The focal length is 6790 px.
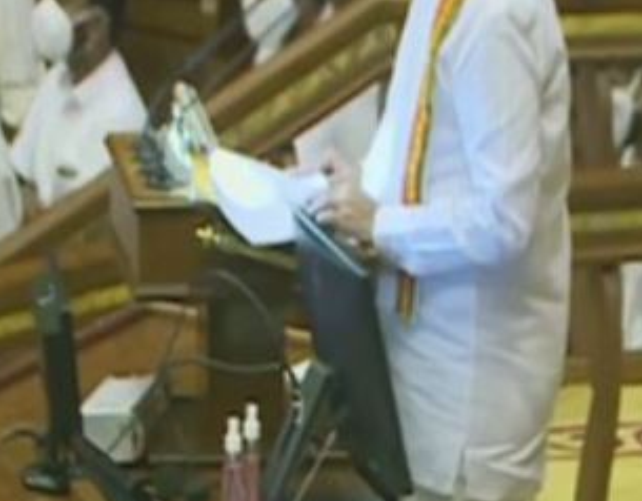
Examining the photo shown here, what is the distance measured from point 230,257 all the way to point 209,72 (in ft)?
23.6

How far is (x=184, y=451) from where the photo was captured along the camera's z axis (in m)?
9.36

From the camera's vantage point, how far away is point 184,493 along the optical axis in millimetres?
9125

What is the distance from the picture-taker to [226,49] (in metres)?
16.7

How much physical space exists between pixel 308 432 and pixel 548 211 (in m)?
0.70

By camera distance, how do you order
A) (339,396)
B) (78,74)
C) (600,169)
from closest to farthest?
(339,396)
(600,169)
(78,74)

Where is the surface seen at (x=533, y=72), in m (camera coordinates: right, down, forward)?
(0.29, -0.24, 9.22)

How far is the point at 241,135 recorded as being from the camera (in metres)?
12.3

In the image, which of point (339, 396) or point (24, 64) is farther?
point (24, 64)

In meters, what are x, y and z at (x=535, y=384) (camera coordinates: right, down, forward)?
(0.30, 0.19, 9.47)

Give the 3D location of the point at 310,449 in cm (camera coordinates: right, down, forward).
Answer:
(-1, 26, 888)

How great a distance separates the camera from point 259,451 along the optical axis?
906cm

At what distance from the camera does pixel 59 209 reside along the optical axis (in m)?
11.7

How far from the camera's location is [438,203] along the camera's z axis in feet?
30.4

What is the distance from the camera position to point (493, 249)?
9.21 metres

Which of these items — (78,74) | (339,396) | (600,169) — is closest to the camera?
(339,396)

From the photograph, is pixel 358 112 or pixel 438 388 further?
pixel 358 112

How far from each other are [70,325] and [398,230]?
18.4 inches

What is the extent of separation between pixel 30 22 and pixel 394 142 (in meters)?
6.13

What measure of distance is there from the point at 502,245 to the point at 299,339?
124 centimetres

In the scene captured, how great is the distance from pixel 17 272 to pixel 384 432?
229cm

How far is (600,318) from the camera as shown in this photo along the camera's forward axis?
12.1 meters

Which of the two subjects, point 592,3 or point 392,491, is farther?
point 592,3
